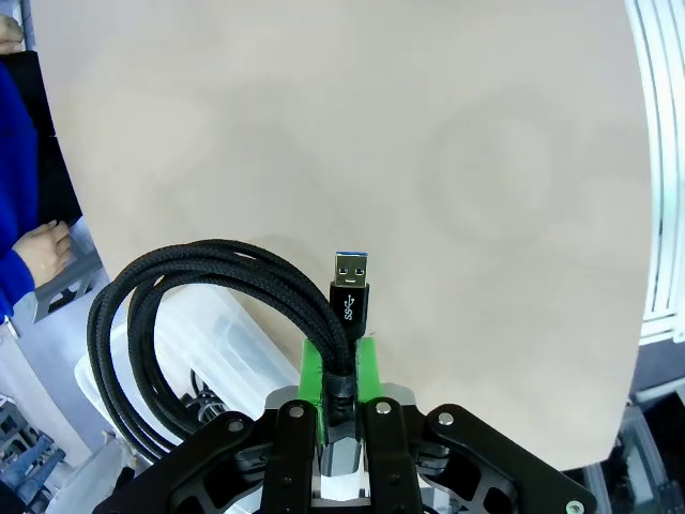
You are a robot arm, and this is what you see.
The camera is separated from the spot at (x=385, y=220) by 13.0 inches.
The camera is separated from the spot at (x=145, y=228) by 15.2 inches.
The camera is separated from the spot at (x=84, y=371) by 13.8 inches.
